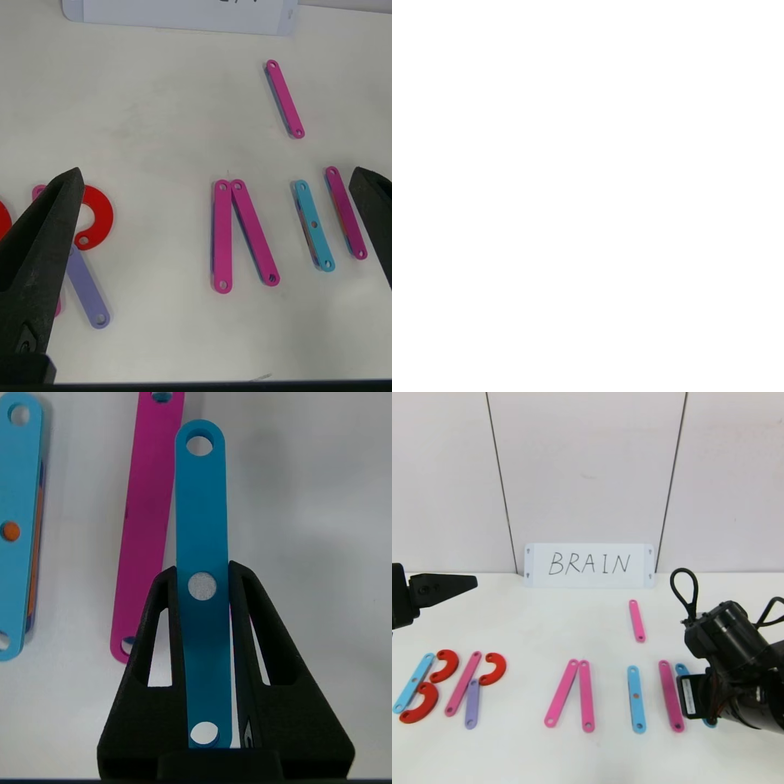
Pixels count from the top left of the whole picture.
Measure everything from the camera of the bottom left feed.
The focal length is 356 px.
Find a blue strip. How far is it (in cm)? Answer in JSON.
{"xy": [202, 528], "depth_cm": 12.7}
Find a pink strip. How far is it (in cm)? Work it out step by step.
Location: (145, 528)
Endpoints: (123, 524), (167, 529)
Span in the image = √((167 − 123)² + (529 − 524)²) = 44 px
Actual span ≈ 2.0 cm
Depth = focal length × actual span / span in the image = 356 × 2.0 / 44 = 16.2 cm
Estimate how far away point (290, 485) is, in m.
0.166
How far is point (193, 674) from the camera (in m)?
0.128
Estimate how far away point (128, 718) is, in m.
0.079
